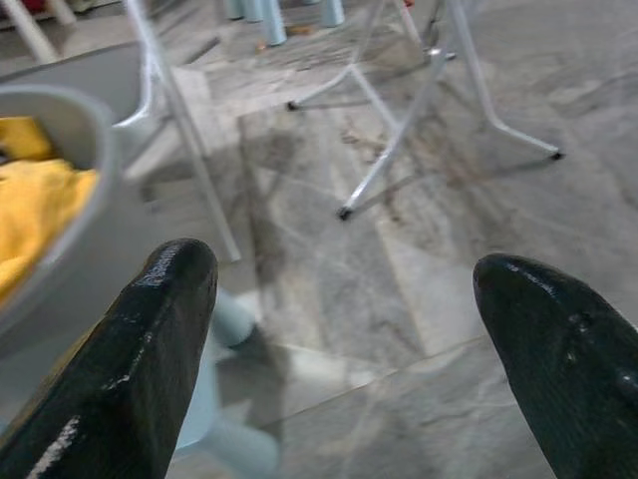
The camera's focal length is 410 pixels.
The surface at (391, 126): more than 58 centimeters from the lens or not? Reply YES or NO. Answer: YES
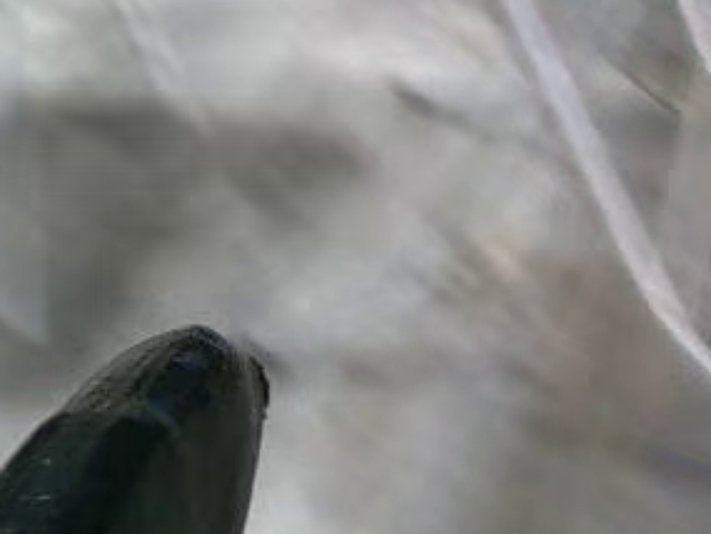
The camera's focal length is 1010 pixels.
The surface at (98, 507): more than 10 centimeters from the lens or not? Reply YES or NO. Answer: NO
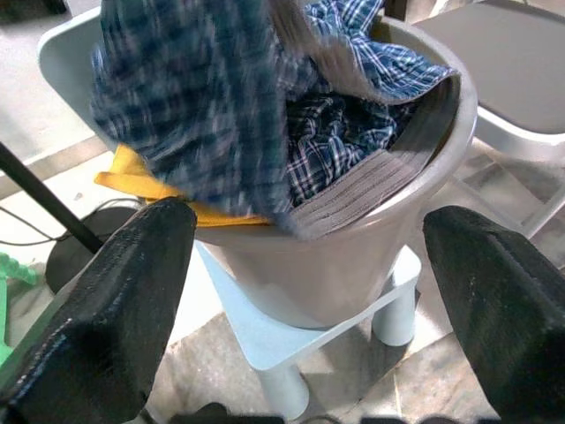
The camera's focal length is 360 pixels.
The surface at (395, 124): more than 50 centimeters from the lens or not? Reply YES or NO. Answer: NO
